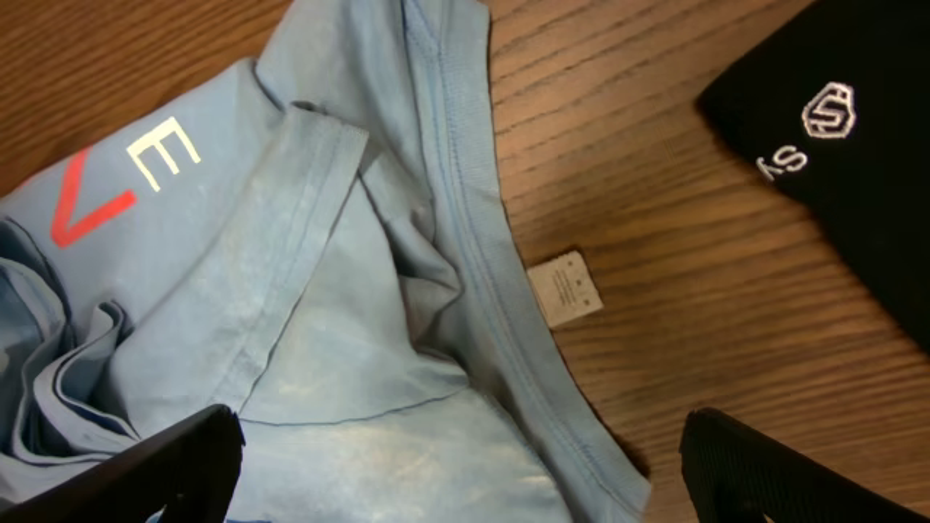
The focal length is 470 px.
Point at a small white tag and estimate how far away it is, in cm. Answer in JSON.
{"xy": [564, 285], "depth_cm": 19.7}
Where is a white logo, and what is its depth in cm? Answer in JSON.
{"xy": [829, 118], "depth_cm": 15.2}
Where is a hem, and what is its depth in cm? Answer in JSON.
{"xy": [484, 294], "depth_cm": 20.4}
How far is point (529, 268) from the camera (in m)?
0.20
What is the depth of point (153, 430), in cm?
22.7
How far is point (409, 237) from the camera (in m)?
0.18
